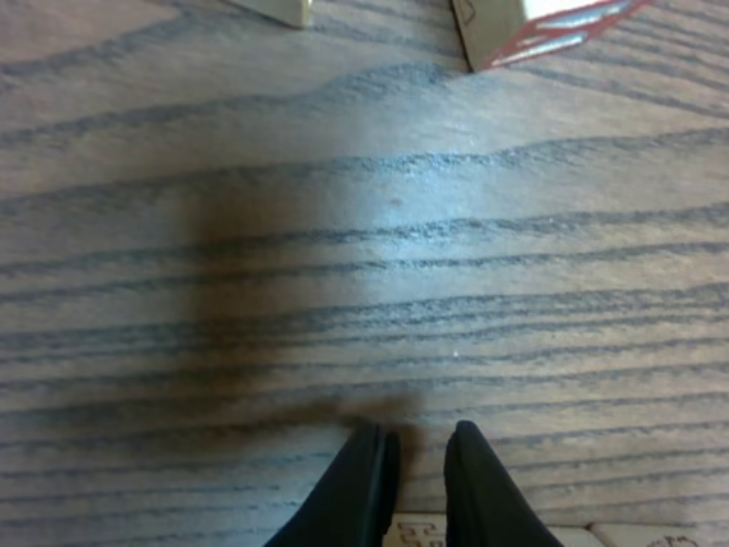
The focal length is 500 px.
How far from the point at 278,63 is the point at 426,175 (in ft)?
0.129

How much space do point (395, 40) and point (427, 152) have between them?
2.5 centimetres

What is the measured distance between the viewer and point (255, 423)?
0.111 m

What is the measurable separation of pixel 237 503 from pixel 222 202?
0.066 metres

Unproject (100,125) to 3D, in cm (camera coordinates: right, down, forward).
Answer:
(-5.3, -3.0, 10.3)

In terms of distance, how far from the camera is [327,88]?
4.24 inches

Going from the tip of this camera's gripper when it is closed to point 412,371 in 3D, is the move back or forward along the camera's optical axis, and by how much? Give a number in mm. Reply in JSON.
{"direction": "forward", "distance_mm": 19}

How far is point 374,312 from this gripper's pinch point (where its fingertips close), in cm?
3.1

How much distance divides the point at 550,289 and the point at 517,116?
0.042m

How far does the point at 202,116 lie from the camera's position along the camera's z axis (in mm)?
105

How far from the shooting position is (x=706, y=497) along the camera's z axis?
0.413 ft

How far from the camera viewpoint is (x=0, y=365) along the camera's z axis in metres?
0.104

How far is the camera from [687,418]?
12.4cm

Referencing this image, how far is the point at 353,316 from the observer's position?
0.112 m

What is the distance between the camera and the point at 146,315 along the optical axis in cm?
10.7

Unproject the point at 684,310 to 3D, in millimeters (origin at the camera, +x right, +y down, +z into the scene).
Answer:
(83, 10, 121)

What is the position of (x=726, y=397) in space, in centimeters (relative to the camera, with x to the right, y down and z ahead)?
(9.8, 3.4, 12.5)

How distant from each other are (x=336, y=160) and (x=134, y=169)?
0.135ft

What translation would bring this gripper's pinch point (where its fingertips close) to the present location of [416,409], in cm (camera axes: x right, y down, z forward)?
(0.5, -0.2, 2.0)

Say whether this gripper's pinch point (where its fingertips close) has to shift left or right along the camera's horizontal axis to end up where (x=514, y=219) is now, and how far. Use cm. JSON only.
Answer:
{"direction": "right", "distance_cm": 2.8}

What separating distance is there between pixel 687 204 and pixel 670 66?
3.5cm

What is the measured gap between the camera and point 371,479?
7.4 centimetres
